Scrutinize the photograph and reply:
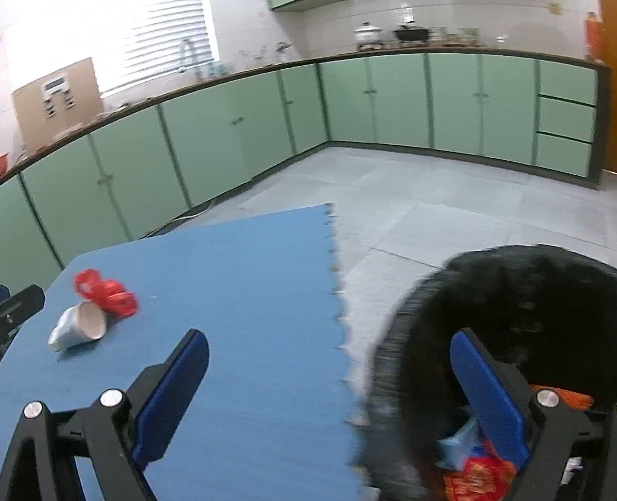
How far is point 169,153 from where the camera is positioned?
1.608 m

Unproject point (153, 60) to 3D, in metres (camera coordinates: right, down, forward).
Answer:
(-1.115, -1.317, 1.732)

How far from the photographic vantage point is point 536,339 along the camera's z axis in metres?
0.297

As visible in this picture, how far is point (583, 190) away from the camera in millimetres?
1284

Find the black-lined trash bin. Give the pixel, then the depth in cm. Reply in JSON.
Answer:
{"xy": [588, 282], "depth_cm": 24.5}

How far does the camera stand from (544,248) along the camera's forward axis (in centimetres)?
28.0

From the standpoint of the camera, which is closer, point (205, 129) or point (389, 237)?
point (389, 237)

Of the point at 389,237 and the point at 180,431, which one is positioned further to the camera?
the point at 389,237

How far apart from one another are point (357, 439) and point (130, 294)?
0.318 m

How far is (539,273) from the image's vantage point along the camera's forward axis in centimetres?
27.7

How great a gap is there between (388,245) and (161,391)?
1.224m

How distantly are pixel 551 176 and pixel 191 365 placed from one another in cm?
206.3

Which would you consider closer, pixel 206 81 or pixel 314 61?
pixel 206 81

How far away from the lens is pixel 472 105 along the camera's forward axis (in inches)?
62.86

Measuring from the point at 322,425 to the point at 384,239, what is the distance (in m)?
1.126

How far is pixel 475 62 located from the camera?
1.425 m

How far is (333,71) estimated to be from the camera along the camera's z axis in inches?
83.97

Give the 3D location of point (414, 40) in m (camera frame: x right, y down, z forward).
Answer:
(0.715, -1.487, 1.782)
